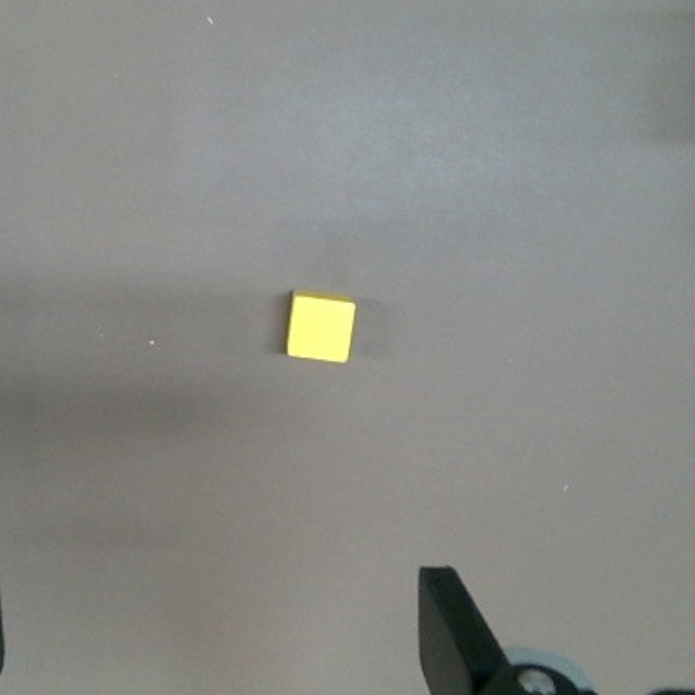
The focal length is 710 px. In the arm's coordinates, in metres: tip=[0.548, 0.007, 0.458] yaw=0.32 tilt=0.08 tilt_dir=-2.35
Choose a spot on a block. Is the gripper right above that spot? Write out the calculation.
Block: at (323, 327)
Spot straight below the gripper: (276, 312)
Error right in the image ≈ 0.039 m
Error up in the image ≈ -0.007 m
Image right, in the arm's axes = (cos(yaw), sin(yaw)) = (cos(0.32), sin(0.32)) = (0.949, 0.315)
Image up, in the arm's axes = (-sin(yaw), cos(yaw)) = (-0.315, 0.949)
Move = error right × image right + error up × image up = 0.039 × (0.949, 0.315) + (-0.007) × (-0.315, 0.949) = (0.039, 0.006) m
Goal = tip + move = (0.548, 0.007) + (0.039, 0.006) = (0.587, 0.013) m
Distance to move = √(0.039² + 0.006²) = 0.039 m
Lined up (within 0.02 m)? 0.039 ≥ 0.02, so no
